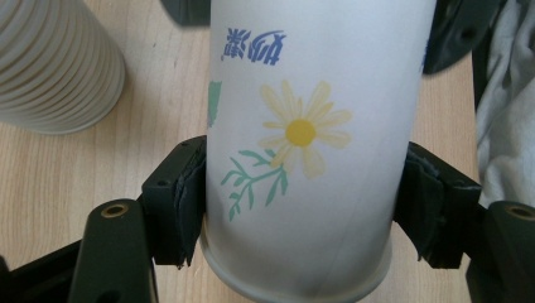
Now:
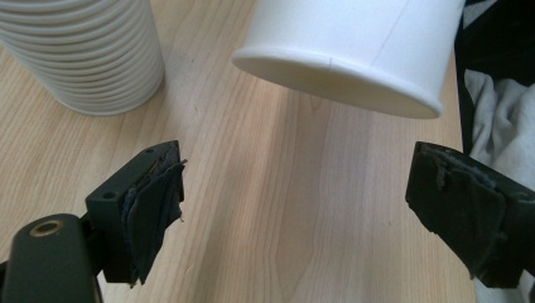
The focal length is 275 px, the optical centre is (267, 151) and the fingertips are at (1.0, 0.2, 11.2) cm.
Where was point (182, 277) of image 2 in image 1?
[192, 279]
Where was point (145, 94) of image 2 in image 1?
[111, 99]
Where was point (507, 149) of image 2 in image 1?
[525, 91]
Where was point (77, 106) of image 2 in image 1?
[41, 129]
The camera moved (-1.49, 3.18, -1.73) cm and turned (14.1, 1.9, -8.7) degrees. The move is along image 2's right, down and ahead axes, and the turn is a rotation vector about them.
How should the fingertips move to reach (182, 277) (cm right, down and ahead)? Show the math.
Same point in image 1: (192, 279)
Lens distortion: small
Without the rotation = (192, 279) rotated by (-14.1, -1.9, 8.7) degrees = (142, 359)
Parallax in y = 359 - 277 = 82 px
Pixels from centre = 359 - 151 = 208 px
Depth = (focal length * move down - pixels from centre * move ahead) / parallax = (275 * 3.18 - 208 * (-1.73)) / 82 = (874.5 - (-359.84)) / 82 = 1234.34 / 82 = 15.1 cm
Right of the camera = (x - centre x) * depth / focal length = (182 - 267) * 15.1 / 275 = -4.7 cm
Down from the camera = (y - centre y) * depth / focal length = (277 - 151) * 15.1 / 275 = 6.9 cm
Offset = (right, down, depth) - fingertips = (-4.7, 6.9, 15.1) - (1.0, 0.2, 11.2) = (-5.7, 6.7, 3.9) cm
Between the fingers? no
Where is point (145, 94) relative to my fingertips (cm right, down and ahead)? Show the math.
Same point in image 1: (111, 99)
Lens distortion: small
Without the rotation = (111, 99) rotated by (-14.1, -1.9, 8.7) degrees = (108, 143)
Parallax in y = 143 - 94 = 49 px
Pixels from centre = 143 - 151 = -8 px
Depth = (focal length * move down - pixels from centre * move ahead) / parallax = (275 * 3.18 - (-8) * (-1.73)) / 49 = (874.5 - 13.84) / 49 = 860.66 / 49 = 17.6 cm
Right of the camera = (x - centre x) * depth / focal length = (145 - 267) * 17.6 / 275 = -7.8 cm
Down from the camera = (y - centre y) * depth / focal length = (94 - 151) * 17.6 / 275 = -3.6 cm
Offset = (right, down, depth) - fingertips = (-7.8, -3.6, 17.6) - (1.0, 0.2, 11.2) = (-8.8, -3.8, 6.4) cm
Between the fingers? no
